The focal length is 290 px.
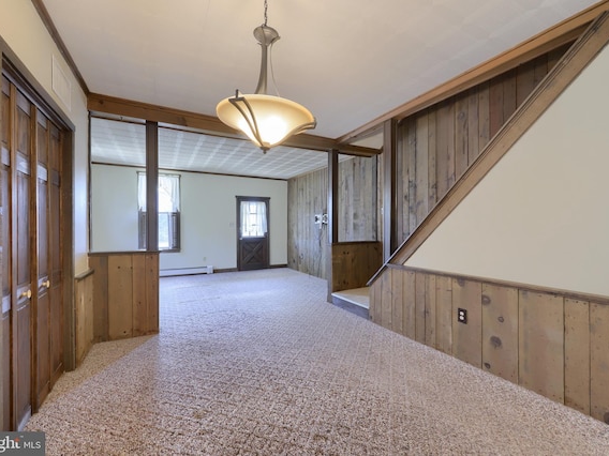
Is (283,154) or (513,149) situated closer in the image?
(513,149)

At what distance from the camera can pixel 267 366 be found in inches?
96.1

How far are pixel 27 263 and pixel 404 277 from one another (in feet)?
10.0

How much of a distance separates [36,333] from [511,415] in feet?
10.1

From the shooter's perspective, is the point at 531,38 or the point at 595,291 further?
the point at 531,38

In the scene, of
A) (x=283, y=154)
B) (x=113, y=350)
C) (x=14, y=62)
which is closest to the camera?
(x=14, y=62)

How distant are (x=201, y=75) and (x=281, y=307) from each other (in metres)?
3.08

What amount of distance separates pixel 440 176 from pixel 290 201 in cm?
513

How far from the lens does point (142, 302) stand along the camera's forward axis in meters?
3.26

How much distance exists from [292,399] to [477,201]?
2128mm

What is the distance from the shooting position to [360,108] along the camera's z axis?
3.34 meters

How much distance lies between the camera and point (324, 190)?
6585 mm

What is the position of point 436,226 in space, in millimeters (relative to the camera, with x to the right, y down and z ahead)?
(1279, -15, 2720)

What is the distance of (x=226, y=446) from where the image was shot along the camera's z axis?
5.12 feet

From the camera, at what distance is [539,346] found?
1.97m

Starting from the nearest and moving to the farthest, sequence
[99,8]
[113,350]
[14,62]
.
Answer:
[14,62] → [99,8] → [113,350]

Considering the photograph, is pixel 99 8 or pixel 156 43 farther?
pixel 156 43

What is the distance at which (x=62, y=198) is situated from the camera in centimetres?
239

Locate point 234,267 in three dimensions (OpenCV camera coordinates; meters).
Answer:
(-1.81, 1.02, 7.54)

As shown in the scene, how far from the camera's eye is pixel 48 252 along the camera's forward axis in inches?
84.6

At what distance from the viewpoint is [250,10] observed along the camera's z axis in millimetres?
1805

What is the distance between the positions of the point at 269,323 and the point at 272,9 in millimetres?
3082

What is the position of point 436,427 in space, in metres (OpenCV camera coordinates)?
(0.78, 1.18, 1.66)
